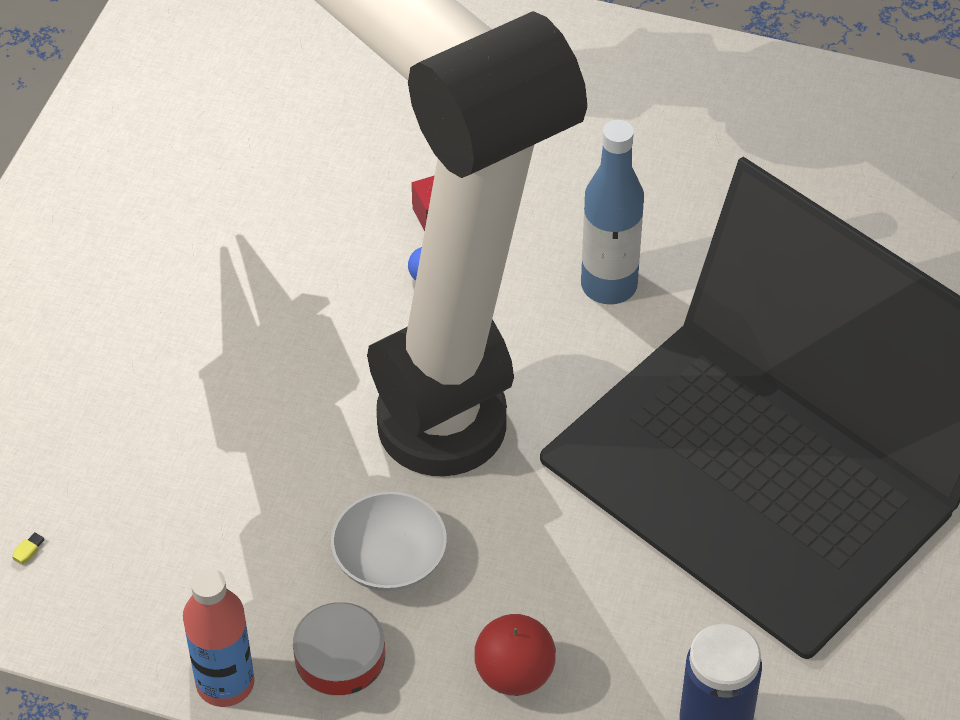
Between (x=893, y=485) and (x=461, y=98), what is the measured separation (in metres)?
0.725

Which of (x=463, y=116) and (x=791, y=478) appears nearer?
(x=463, y=116)

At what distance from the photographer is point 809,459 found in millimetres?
2355

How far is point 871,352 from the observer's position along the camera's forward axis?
2.314m

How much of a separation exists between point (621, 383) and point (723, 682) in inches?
17.03

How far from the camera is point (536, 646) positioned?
2163mm

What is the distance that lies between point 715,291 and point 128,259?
627mm

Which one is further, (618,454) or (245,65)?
(245,65)

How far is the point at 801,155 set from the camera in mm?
2626

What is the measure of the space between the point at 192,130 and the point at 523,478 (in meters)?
0.600

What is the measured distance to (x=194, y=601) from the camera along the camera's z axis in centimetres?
209.7

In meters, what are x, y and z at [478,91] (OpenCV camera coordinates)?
(-0.001, -0.209, 1.849)

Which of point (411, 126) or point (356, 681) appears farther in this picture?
point (411, 126)

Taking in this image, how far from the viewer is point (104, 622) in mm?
2257

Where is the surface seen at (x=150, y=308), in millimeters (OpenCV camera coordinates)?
(-345, -54, 2495)

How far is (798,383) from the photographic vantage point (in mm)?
2390

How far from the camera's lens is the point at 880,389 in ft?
7.621
